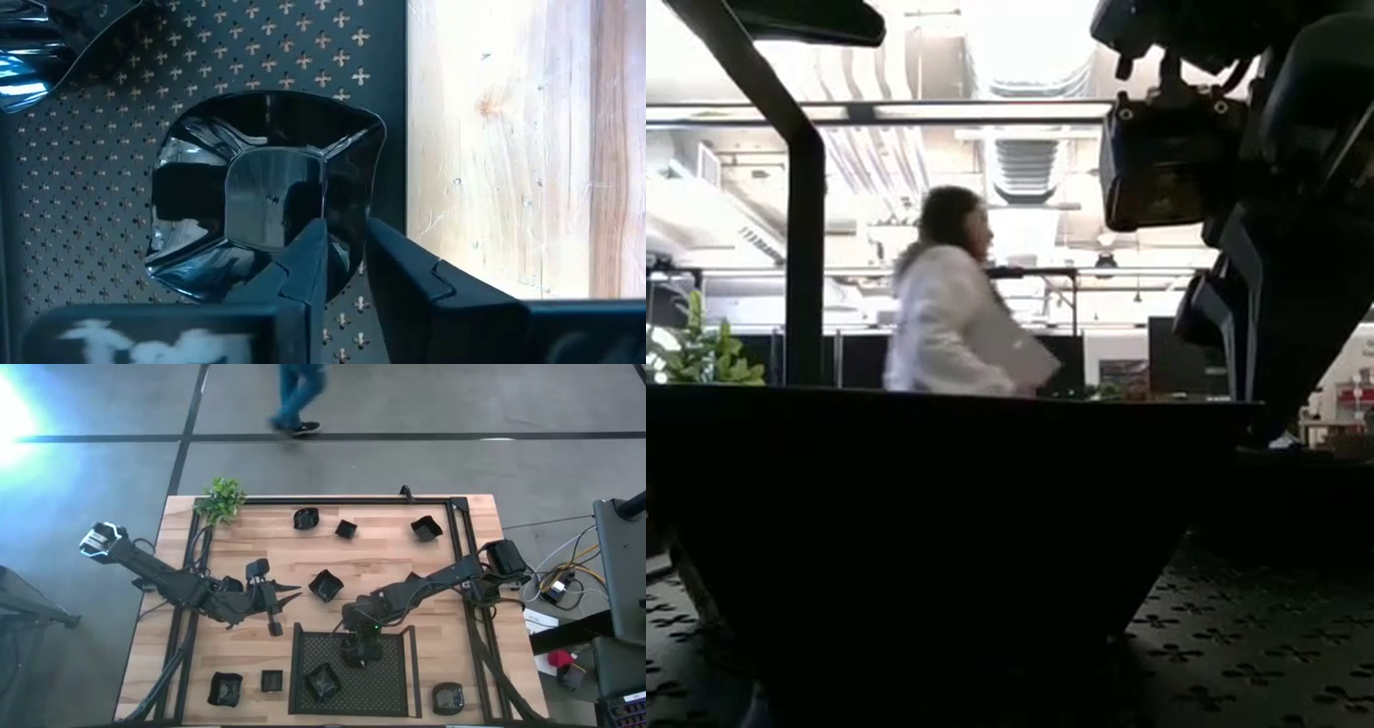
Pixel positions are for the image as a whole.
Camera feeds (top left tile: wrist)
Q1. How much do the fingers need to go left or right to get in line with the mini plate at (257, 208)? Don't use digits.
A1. thirty-nine millimetres to the left

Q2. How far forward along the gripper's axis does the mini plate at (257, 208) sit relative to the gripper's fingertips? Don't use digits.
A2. thirty-four millimetres

